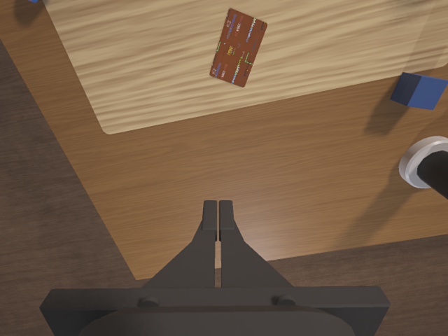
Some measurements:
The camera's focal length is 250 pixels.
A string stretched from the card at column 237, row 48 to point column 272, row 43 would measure 4.6 centimetres.
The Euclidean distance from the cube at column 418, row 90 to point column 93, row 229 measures 149.7 centimetres.
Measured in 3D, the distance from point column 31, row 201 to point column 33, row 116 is 48.3 centimetres.
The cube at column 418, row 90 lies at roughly 32.9 centimetres from the camera.
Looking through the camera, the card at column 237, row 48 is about 33.6 centimetres away.
